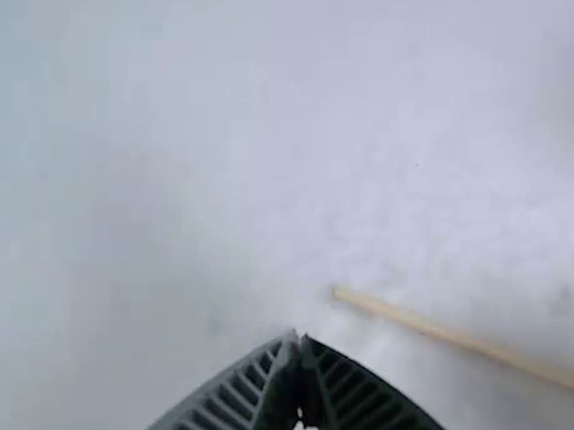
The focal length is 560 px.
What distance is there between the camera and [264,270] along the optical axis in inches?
9.18

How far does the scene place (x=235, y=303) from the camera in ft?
0.749

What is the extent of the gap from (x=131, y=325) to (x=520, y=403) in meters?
0.151

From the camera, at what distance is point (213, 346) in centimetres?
22.1

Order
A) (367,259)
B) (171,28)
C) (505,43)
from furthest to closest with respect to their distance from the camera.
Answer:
(171,28), (505,43), (367,259)

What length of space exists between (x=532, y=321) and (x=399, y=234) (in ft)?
0.201

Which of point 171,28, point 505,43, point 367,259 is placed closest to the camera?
point 367,259

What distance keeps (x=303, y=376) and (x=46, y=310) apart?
16.1 cm

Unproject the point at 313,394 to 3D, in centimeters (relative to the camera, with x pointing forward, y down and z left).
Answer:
(11.2, 3.6, -0.5)

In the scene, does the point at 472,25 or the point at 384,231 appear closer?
the point at 384,231

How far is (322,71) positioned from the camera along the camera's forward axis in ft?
0.919

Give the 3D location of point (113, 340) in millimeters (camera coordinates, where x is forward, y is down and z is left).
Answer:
(229, 50, 69)

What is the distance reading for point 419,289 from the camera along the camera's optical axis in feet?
0.715

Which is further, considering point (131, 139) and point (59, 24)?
point (59, 24)

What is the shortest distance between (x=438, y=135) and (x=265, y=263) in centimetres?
9.6

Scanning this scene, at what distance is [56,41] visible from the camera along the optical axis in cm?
32.0

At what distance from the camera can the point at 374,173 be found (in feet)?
0.811

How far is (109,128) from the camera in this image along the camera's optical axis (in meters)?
0.284

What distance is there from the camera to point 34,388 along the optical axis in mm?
225

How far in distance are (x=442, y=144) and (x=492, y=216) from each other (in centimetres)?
4.1

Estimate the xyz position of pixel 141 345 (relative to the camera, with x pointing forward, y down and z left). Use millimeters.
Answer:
(226, 52, 57)

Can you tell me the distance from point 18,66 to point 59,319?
0.151 metres

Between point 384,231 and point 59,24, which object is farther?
point 59,24
